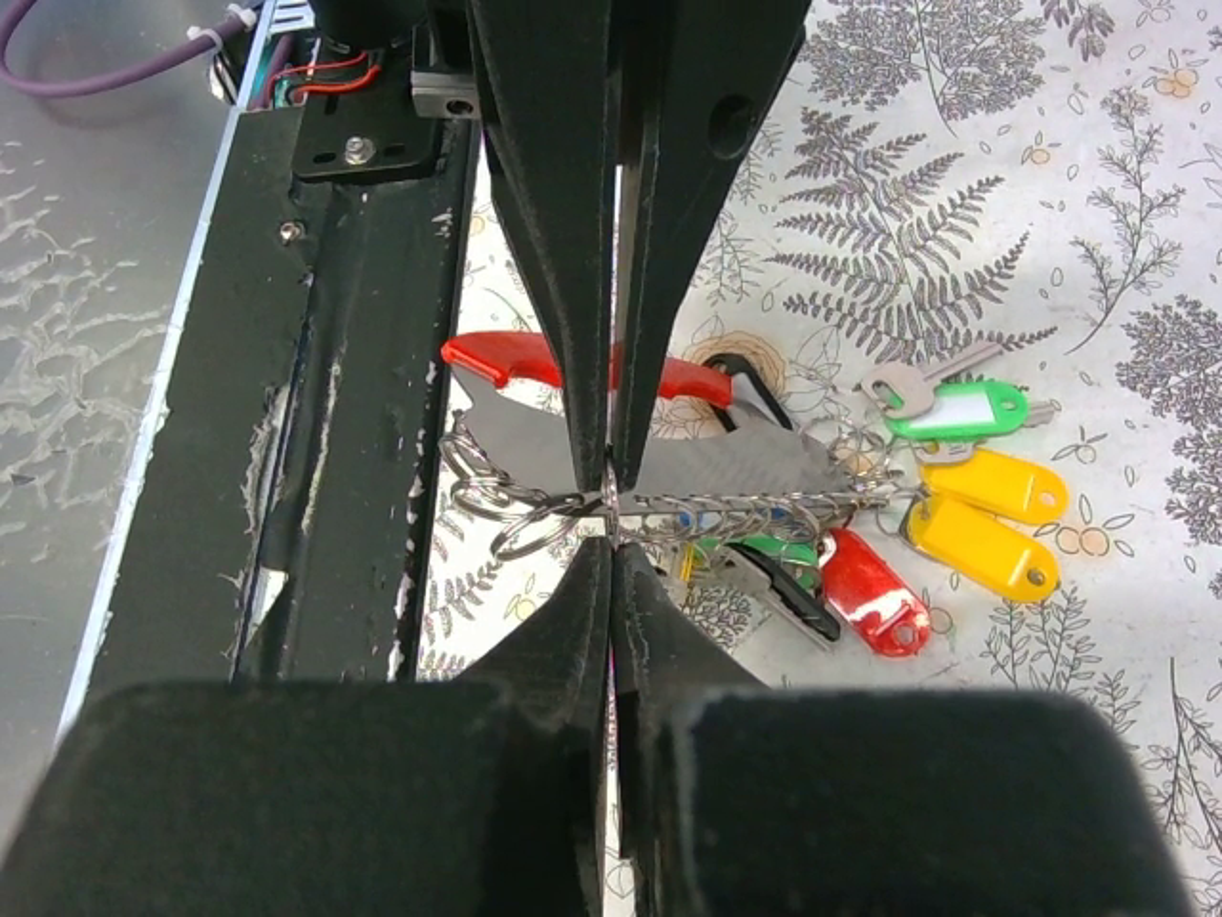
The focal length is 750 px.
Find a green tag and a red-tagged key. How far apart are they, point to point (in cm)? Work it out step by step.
Green tag: at (969, 409), depth ≈ 25.8 cm
Red-tagged key: at (863, 587), depth ≈ 24.0 cm
Offset across the image ≈ 7.3 cm
Depth offset = 25.8 − 24.0 = 1.8 cm
Distance = √(offset across the image² + depth offset²) = √(7.3² + 1.8²) = 7.5 cm
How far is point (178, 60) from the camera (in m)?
0.387
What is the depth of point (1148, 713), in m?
0.223
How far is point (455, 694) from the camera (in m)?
0.034
